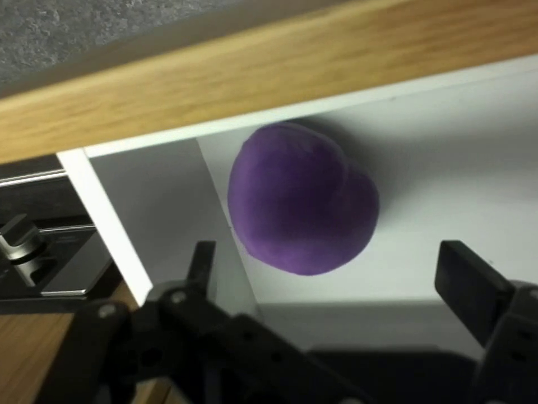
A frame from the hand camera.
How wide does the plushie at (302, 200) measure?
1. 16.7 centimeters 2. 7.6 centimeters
2

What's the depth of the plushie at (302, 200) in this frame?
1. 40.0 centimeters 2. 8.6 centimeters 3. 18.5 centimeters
3

